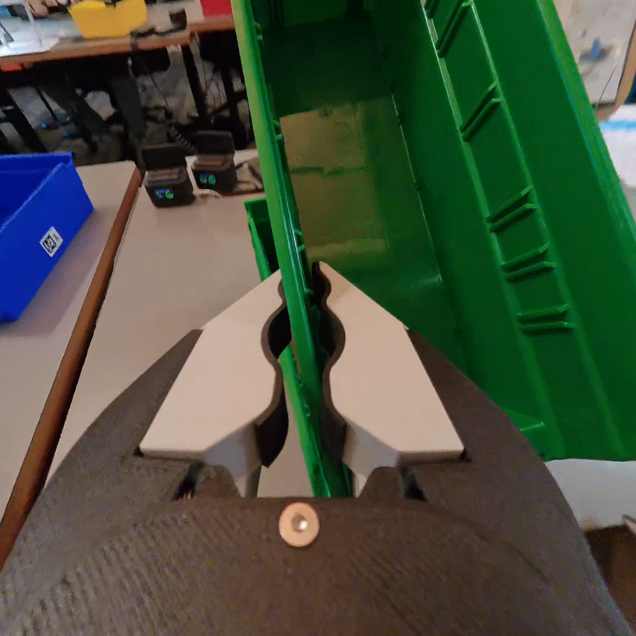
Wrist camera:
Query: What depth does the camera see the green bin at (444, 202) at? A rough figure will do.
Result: around 7 in
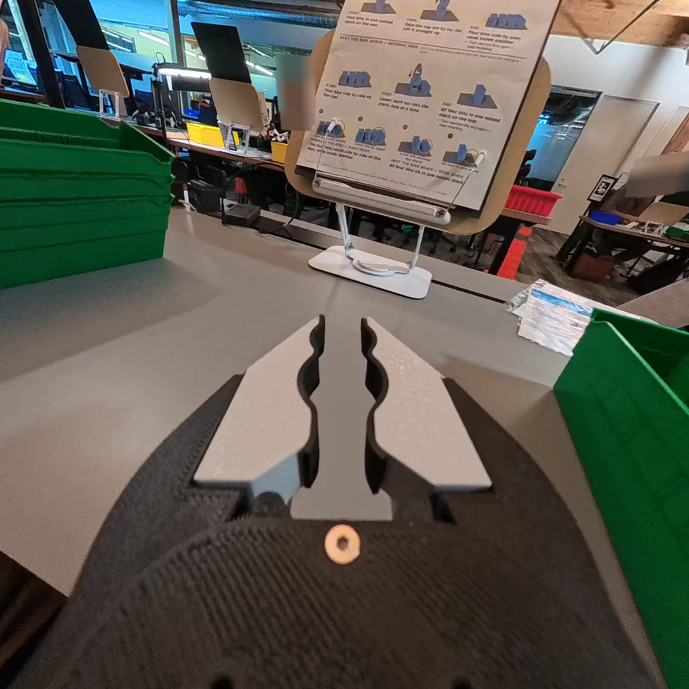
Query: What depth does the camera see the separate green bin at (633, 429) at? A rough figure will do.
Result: around 8 in
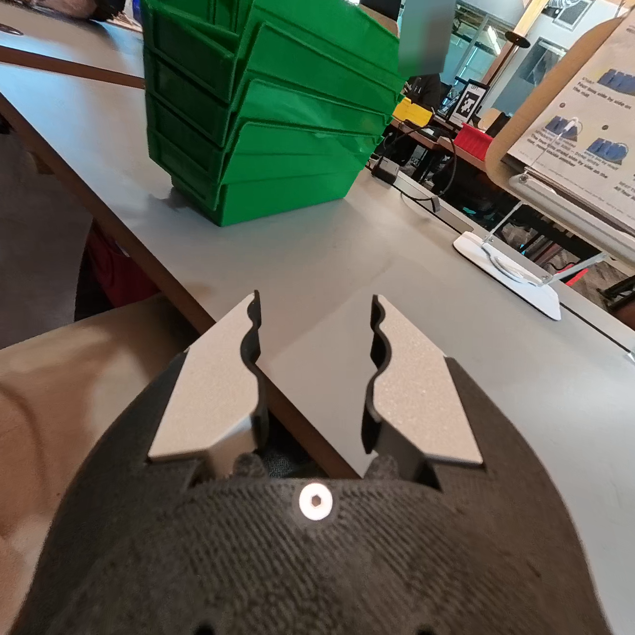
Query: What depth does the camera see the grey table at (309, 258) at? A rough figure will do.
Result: around 12 in
